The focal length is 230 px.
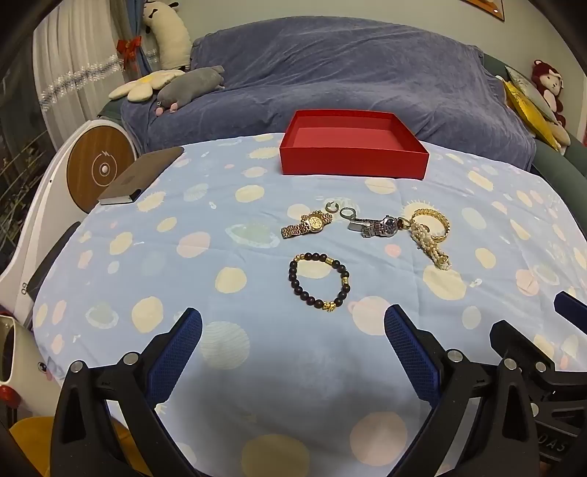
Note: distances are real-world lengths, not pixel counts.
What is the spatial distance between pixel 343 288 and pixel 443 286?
110 millimetres

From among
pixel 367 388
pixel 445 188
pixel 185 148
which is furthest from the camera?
pixel 185 148

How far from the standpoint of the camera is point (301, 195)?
316 millimetres

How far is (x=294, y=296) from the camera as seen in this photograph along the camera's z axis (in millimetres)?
212

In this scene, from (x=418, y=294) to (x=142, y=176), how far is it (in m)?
0.537

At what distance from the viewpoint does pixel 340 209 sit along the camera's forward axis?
11.46 inches

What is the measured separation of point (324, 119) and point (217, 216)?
369mm

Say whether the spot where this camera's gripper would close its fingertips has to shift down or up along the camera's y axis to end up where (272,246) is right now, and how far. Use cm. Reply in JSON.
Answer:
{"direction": "up", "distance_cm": 3.5}

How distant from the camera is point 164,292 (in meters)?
0.223

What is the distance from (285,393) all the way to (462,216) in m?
0.323

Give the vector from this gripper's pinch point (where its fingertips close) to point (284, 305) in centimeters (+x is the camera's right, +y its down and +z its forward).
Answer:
(-0.9, 2.0, 7.6)

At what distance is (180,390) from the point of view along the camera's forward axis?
152 millimetres

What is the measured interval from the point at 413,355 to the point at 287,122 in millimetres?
940

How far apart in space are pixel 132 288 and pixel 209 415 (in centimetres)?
18.1

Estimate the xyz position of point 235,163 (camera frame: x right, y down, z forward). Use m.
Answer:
(-0.114, -0.159, 0.404)

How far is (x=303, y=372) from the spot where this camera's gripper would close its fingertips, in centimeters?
7.4

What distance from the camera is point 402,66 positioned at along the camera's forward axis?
856mm

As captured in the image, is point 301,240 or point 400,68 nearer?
point 301,240

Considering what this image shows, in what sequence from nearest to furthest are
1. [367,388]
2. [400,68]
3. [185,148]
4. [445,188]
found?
1. [367,388]
2. [445,188]
3. [185,148]
4. [400,68]

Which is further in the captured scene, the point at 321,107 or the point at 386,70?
the point at 386,70

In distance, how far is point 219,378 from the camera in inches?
6.35

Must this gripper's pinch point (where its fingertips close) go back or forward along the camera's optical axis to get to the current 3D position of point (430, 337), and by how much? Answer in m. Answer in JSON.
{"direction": "back", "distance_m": 0.055}

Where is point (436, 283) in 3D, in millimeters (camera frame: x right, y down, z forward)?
(149, 38, 203)

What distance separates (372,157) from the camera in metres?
0.315

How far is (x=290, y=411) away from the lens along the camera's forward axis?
5.59 inches

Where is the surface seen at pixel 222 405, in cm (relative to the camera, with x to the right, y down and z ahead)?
(-5.9, 12.9, 14.5)

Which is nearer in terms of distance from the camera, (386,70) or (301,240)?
(301,240)
